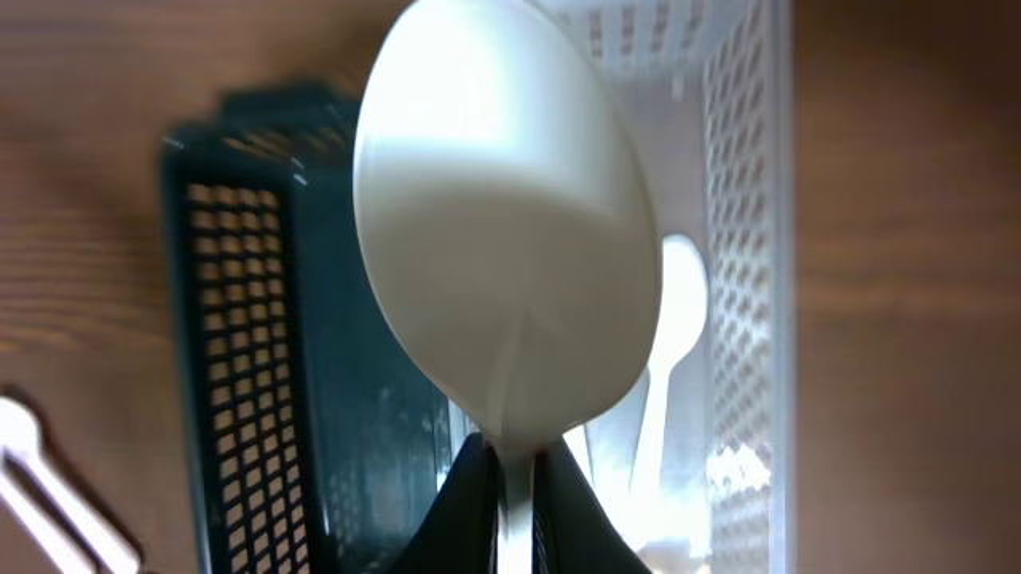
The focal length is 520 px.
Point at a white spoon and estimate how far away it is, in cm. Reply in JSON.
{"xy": [686, 284], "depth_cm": 25.9}
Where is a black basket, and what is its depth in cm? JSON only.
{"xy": [316, 421], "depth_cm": 30.5}
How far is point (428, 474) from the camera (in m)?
0.30
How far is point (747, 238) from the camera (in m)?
0.26
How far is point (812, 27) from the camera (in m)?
0.25
